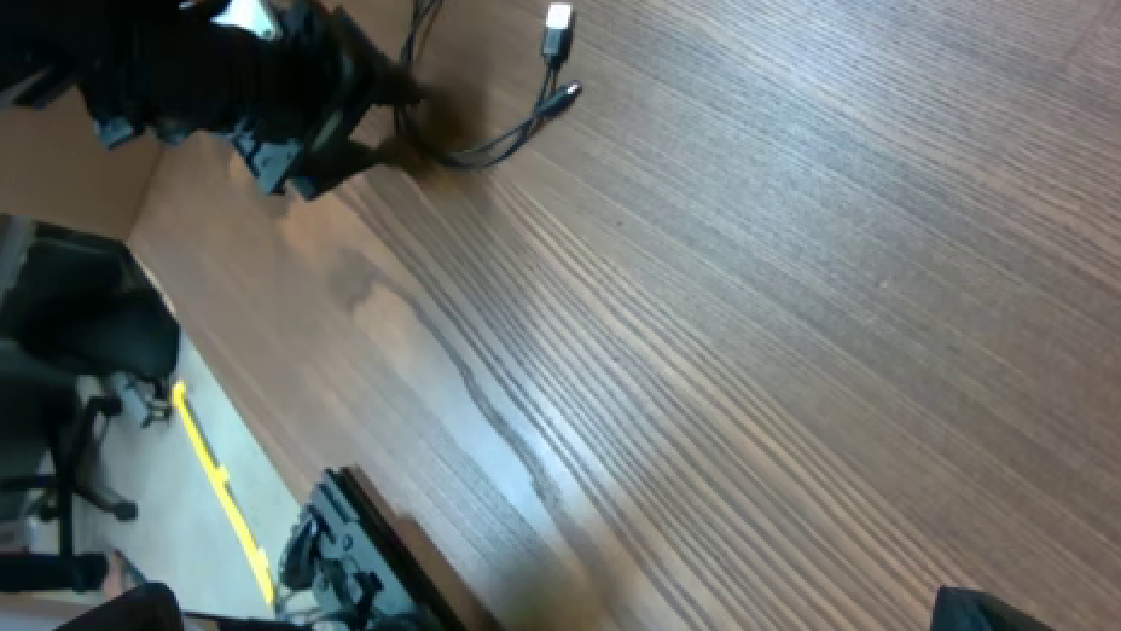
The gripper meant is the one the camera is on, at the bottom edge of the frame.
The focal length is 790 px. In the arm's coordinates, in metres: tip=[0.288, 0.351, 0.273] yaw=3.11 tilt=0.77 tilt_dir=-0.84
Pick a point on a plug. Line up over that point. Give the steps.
Plug: pixel (561, 13)
Going straight down, the gripper lands at: (945, 480)
Gap right in the image ≈ -0.196 m
Gap up in the image ≈ 0.263 m
Image right, in the arm's axes = (cos(yaw), sin(yaw)) = (cos(3.11), sin(3.11)) = (-1.000, 0.032)
Image up, in the arm's axes = (-sin(yaw), cos(yaw)) = (-0.032, -1.000)
Move = gap right × image right + gap up × image up = -0.196 × (-1.000, 0.032) + 0.263 × (-0.032, -1.000) = (0.188, -0.269) m
New position = tip + move = (0.288, 0.351) + (0.188, -0.269) = (0.476, 0.082) m
Distance to move = √(0.188² + (-0.269)²) = 0.328 m
Lined up before the move (within 0.02 m)? 0.328 ≥ 0.02, so no
